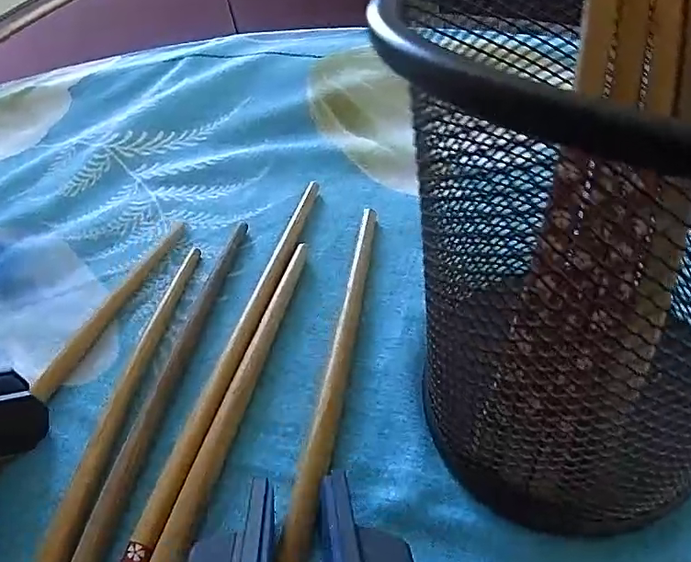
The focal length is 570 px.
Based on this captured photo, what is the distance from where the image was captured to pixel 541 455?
100mm

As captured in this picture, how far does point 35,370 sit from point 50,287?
42mm

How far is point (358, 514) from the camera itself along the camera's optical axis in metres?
0.119

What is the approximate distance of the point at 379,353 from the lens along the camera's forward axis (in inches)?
6.01

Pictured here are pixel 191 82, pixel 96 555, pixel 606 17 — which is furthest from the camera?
pixel 191 82

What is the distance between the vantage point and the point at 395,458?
129 millimetres

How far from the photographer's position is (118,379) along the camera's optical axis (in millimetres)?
154

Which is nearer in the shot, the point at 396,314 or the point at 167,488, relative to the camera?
the point at 167,488

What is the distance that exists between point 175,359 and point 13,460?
0.059 meters

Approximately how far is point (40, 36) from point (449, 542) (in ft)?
2.631

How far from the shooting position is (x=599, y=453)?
0.304 ft

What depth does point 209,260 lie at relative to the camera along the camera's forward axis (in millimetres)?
193

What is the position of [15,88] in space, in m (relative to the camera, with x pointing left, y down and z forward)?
(0.251, -0.160, 0.369)

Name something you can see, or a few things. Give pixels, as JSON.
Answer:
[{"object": "mesh holder", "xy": [628, 318]}]

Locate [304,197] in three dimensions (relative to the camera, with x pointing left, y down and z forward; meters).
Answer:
(0.015, -0.031, 0.205)

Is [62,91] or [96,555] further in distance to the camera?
[62,91]

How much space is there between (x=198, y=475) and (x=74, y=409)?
0.172ft

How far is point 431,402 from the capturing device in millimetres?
133
